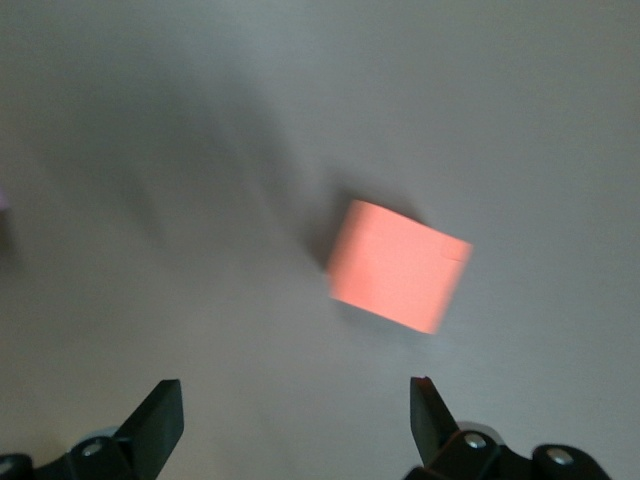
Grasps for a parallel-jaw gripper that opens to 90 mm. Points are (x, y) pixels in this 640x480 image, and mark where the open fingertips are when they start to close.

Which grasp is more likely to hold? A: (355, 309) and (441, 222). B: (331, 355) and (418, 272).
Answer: A

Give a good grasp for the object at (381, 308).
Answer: [[378, 322], [411, 203]]

